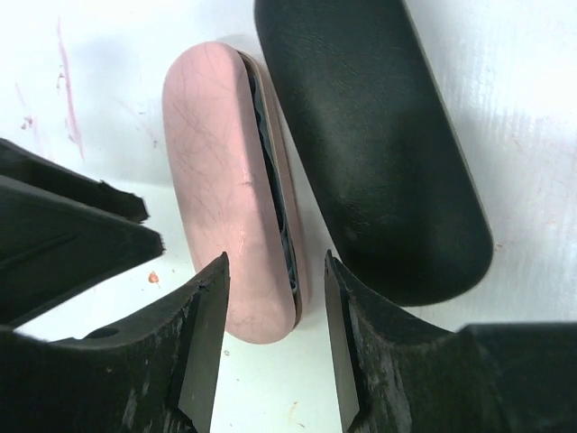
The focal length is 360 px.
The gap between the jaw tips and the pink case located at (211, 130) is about 7.4 cm.
